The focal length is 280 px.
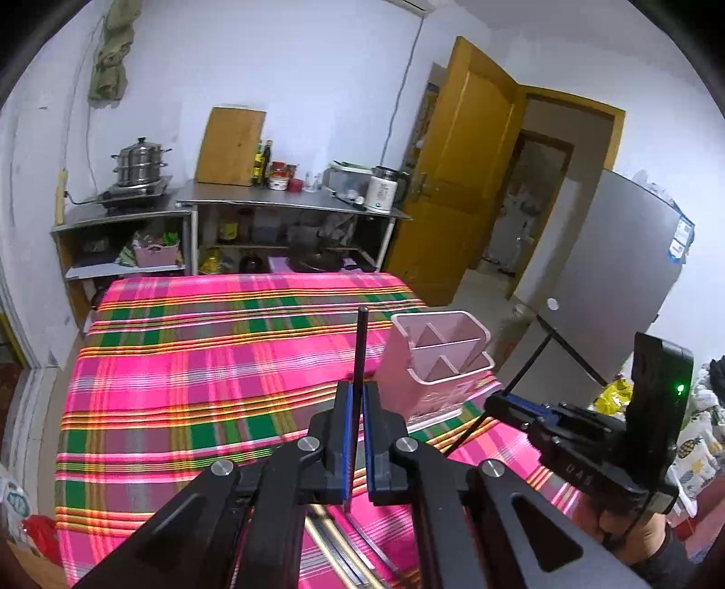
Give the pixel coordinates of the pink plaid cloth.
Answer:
(204, 362)

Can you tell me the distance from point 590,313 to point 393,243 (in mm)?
1187

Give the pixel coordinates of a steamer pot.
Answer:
(140, 162)

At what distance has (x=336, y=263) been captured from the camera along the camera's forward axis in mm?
1516

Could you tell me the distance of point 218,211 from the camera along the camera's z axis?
127.7 centimetres

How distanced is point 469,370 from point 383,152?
167.9 centimetres

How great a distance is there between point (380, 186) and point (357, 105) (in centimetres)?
64.3

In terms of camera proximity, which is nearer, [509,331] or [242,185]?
[242,185]

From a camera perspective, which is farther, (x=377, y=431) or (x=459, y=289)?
(x=459, y=289)

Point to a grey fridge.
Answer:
(602,253)

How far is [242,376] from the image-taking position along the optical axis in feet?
1.234

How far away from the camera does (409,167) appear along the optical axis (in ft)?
5.469

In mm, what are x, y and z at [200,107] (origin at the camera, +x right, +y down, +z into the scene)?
(-841, -1114, 979)

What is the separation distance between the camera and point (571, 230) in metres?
2.136

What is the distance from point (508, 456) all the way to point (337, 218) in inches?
58.86

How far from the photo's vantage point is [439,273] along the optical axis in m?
2.030

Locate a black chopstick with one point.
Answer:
(360, 344)

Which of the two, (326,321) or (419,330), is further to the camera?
(326,321)

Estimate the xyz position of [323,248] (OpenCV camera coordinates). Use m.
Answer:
(-0.211, -0.404, 1.604)

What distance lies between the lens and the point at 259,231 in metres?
1.470

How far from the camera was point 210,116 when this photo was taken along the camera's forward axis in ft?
3.373

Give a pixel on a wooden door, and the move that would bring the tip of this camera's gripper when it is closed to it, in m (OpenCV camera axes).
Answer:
[456,181], offset (0.627, -0.908, 1.431)
